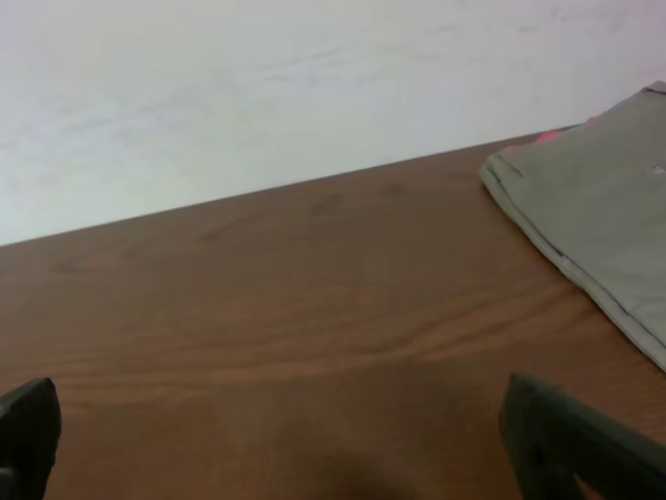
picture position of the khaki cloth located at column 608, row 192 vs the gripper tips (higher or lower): higher
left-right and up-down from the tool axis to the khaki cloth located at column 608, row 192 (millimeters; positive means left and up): [-291, -48]
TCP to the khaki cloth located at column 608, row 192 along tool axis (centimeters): 30.9
